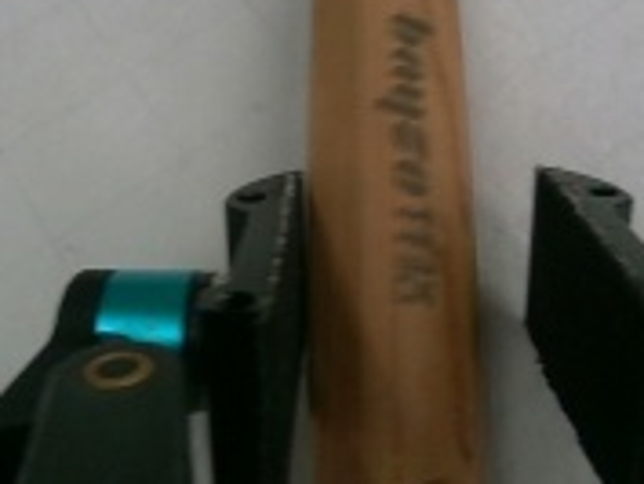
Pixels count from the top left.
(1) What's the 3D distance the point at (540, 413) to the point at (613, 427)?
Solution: 1.0 inches
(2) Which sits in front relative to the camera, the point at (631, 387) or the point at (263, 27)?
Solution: The point at (631, 387)
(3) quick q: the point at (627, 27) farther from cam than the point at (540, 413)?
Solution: Yes
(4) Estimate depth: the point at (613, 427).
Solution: 2.9 inches
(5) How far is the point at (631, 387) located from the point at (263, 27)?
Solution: 3.4 inches
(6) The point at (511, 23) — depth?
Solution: 5.0 inches
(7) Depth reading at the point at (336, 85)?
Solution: 3.8 inches
